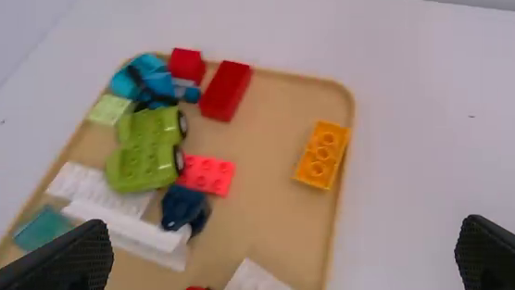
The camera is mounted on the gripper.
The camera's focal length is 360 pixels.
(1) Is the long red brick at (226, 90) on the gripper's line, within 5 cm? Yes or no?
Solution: no
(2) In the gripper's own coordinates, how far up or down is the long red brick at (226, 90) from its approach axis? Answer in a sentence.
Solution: The TCP, moving up or down in the gripper's frame to center on the long red brick at (226, 90), needs to go 7.5 cm down.
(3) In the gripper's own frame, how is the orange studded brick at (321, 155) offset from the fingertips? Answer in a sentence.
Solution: Using the gripper's own axes, the move from the fingertips to the orange studded brick at (321, 155) is 3.4 cm right, 10.9 cm down and 20.2 cm forward.
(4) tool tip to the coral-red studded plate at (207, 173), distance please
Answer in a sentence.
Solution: The straight-line distance between the gripper tips and the coral-red studded plate at (207, 173) is 24.2 cm.
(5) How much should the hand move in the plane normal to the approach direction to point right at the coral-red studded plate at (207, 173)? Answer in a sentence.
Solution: The alignment correction needed for the coral-red studded plate at (207, 173) in the gripper's frame is 6.8 cm left and 12.5 cm down.
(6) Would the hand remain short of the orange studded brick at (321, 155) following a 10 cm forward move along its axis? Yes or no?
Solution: yes
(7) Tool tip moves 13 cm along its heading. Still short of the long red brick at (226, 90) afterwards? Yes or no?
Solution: yes
